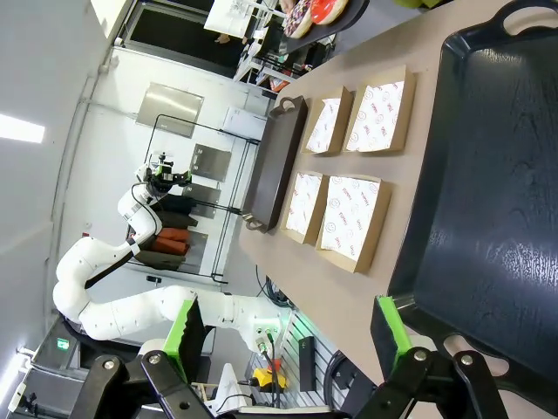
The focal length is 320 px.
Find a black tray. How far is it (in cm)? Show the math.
Pixel: (256, 202)
Edges: (256, 229), (291, 99)
Apparent size = sqrt((291 - 256)^2 + (229 - 99)^2) = 135 px
Actual size ≈ 41.4 cm
Depth = focal length * actual size / apparent size = 320 * 41.4 / 135 = 98.1 cm
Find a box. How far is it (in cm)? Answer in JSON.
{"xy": [380, 113], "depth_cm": 49.7}
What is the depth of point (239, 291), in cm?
363.0
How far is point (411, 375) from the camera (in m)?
0.085
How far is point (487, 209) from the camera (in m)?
0.289
